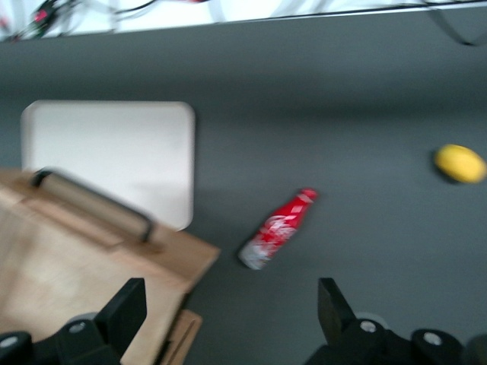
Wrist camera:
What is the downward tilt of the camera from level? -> approximately 83 deg
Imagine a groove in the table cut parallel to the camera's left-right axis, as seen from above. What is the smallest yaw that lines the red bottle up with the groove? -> approximately 50 deg
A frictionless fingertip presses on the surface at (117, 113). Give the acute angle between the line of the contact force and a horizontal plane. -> approximately 90 deg
